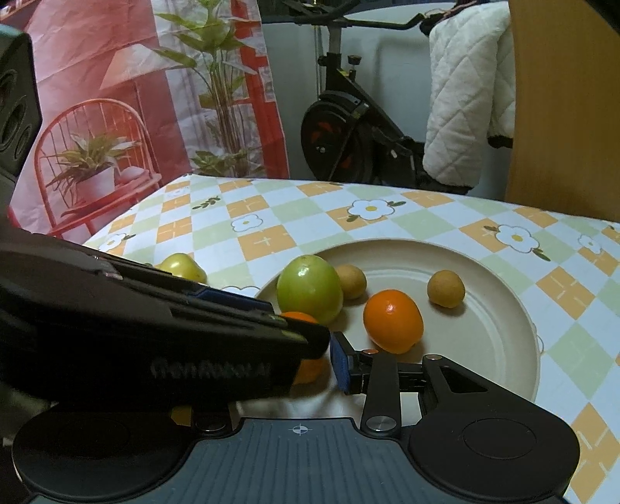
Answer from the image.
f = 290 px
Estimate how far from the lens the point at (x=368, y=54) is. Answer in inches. 41.0 in
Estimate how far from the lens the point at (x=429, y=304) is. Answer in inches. 7.8 in
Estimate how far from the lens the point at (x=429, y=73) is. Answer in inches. 34.8 in
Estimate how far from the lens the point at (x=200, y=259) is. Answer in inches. 12.1 in
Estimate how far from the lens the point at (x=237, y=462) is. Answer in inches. 1.8 in
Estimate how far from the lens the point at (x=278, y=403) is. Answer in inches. 6.3 in
